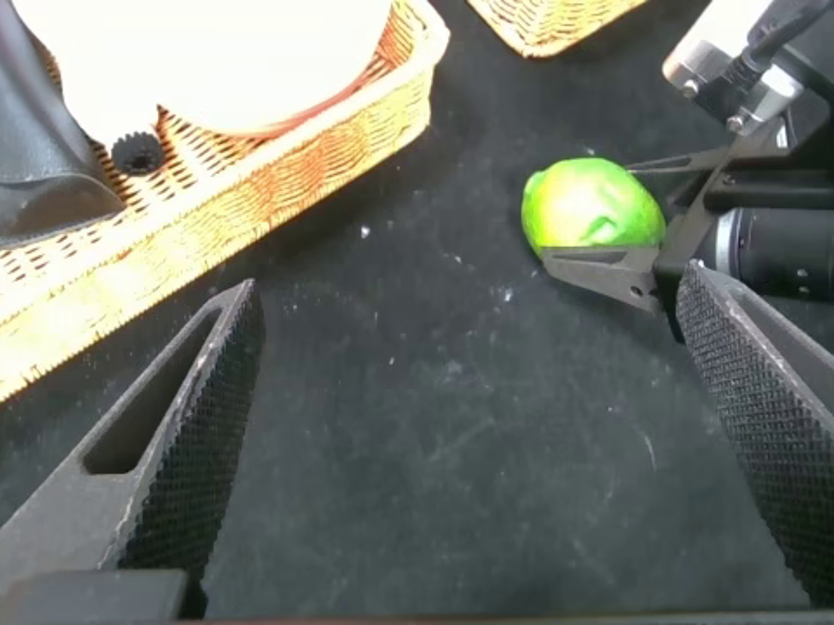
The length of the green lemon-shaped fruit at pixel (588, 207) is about 0.07 m.
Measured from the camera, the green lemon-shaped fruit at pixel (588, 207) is 0.29 m away.
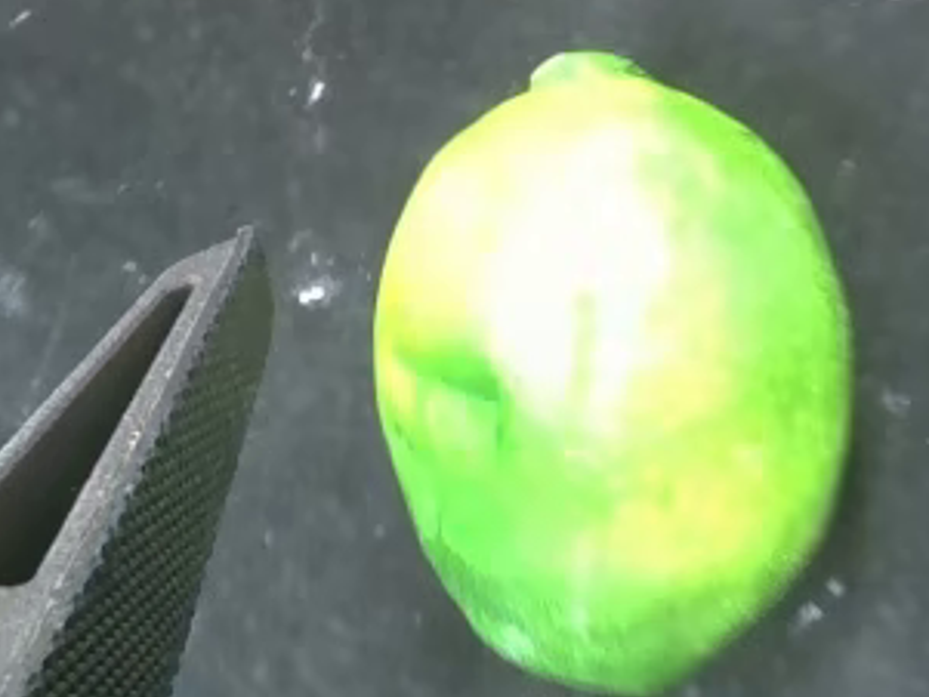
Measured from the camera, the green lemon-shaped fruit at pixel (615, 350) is 0.11 m away.
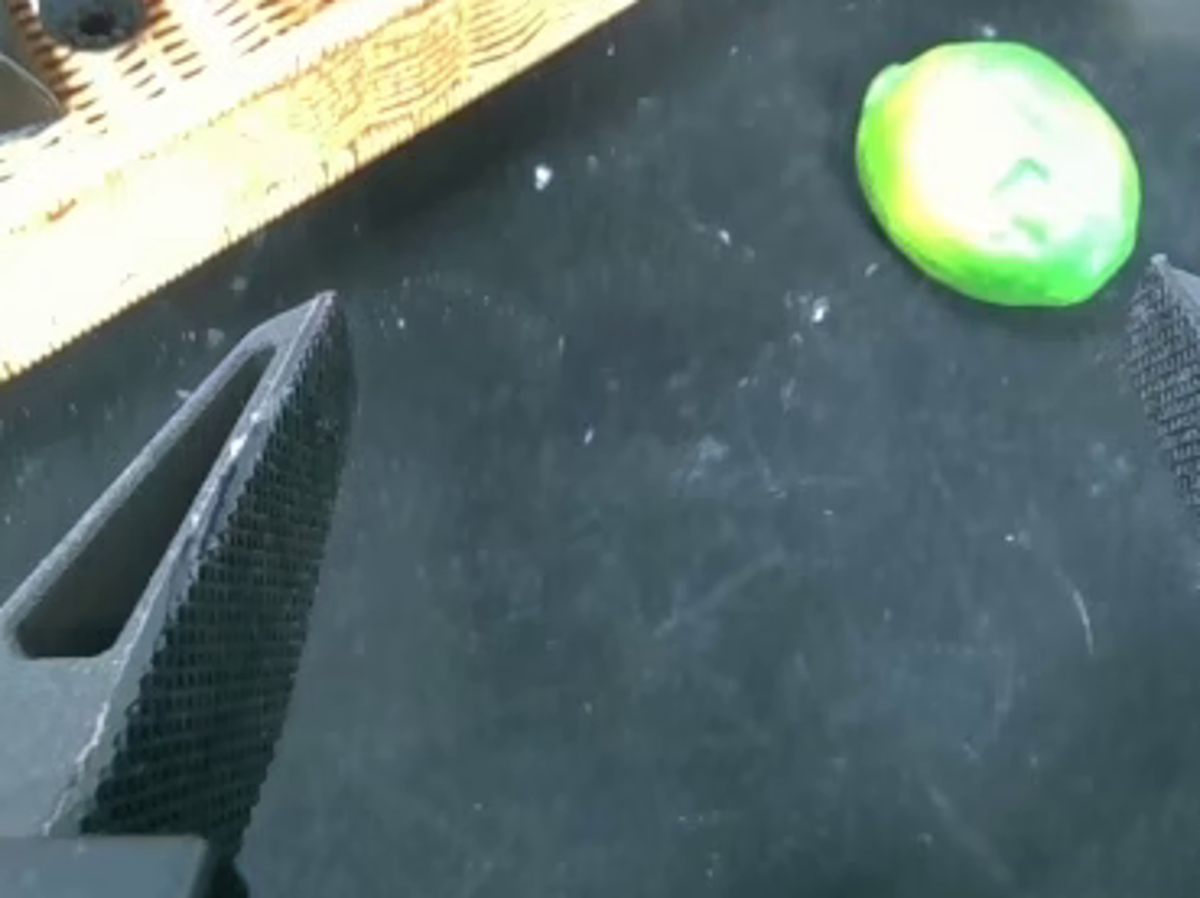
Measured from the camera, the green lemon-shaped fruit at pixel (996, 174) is 0.27 m away.
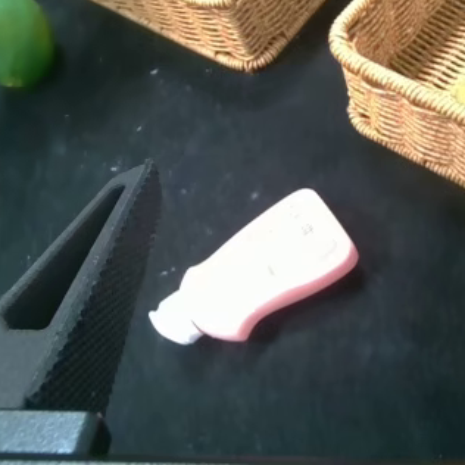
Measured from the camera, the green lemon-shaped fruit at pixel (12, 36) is 0.38 m away.
